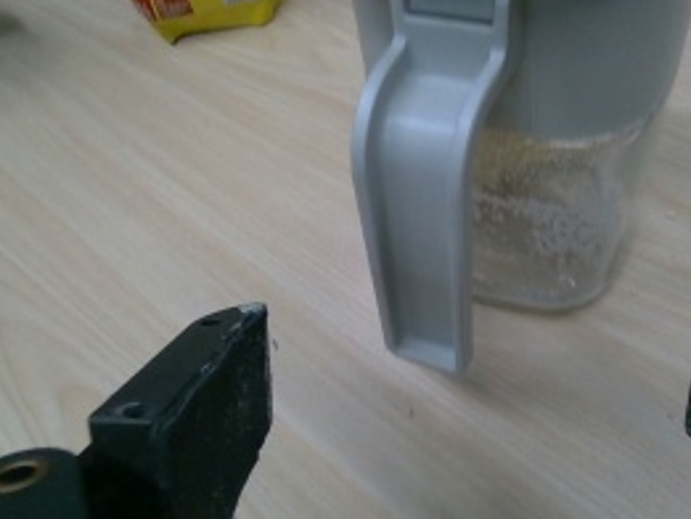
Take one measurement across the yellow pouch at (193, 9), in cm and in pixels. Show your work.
Real size ≈ 6.7 cm
Edges: (138, 9), (276, 9)
Size in pixels = 276 - 138 = 138 px
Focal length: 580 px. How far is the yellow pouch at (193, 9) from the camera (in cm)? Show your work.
Depth = focal length × real size / size in pixels = 580 × 6.7 / 138 = 28.2 cm
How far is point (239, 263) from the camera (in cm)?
20.3
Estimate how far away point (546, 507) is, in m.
0.14
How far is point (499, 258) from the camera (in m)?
0.16
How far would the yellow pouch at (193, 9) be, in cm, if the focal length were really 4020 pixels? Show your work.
Depth = focal length × real size / size in pixels = 4020 × 6.7 / 138 = 195.2 cm
